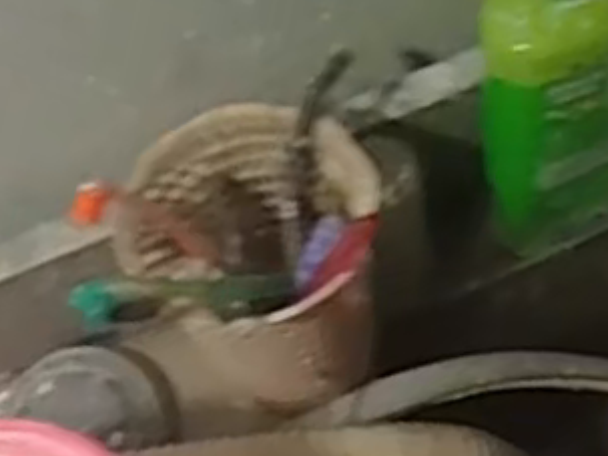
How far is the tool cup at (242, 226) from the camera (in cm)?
57.5
